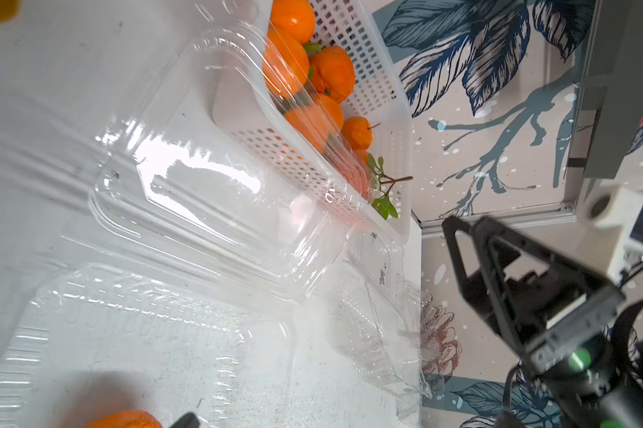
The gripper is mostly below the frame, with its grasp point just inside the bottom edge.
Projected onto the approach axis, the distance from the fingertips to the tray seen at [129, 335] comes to 11.4 centimeters.
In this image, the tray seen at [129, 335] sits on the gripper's left.
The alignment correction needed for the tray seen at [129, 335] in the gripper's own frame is 16.4 centimeters left and 6.5 centimeters down.
